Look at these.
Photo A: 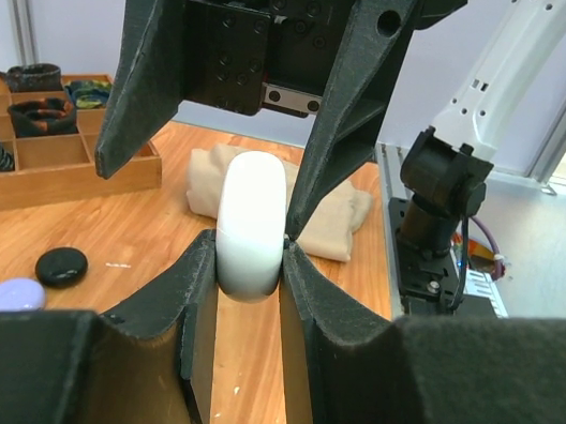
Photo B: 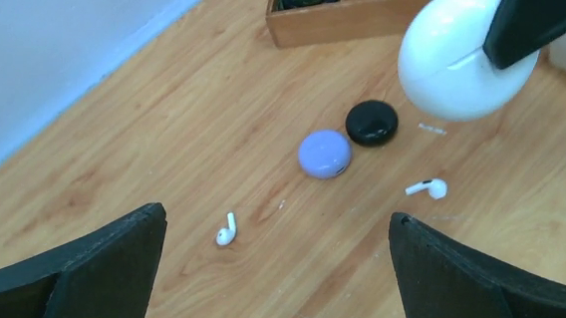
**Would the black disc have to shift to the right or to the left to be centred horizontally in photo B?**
Left.

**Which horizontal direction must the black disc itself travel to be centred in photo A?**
Right.

